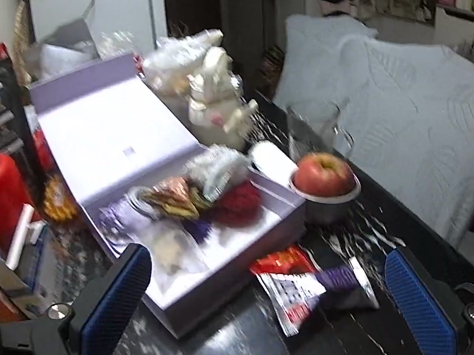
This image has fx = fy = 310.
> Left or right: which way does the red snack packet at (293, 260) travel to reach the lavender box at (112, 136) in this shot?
left
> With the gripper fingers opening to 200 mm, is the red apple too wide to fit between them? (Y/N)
N
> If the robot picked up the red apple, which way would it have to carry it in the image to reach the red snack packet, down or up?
down
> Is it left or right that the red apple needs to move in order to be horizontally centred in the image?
left
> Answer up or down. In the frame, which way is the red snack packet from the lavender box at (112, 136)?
down
